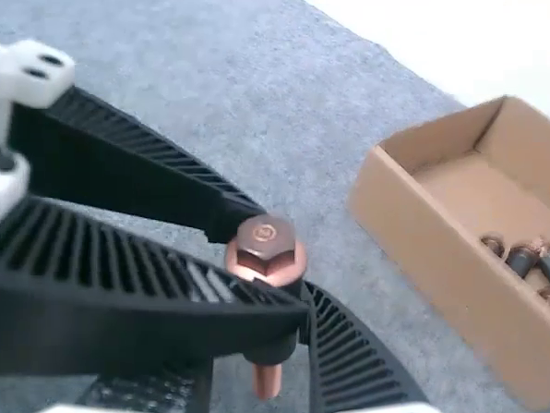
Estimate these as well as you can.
Operator: Would you say the point at (x=195, y=145) or the point at (x=41, y=358) is farther from the camera?
Robot: point at (x=195, y=145)
Operator: Let me know the depth of the point at (x=113, y=74). (Unit: millimetres) A rough figure will do. Digits only.
Robot: 402
Operator: Let me know the depth of the point at (x=179, y=195). (Unit: millimetres) A rough figure will do. Digits only.
Robot: 112
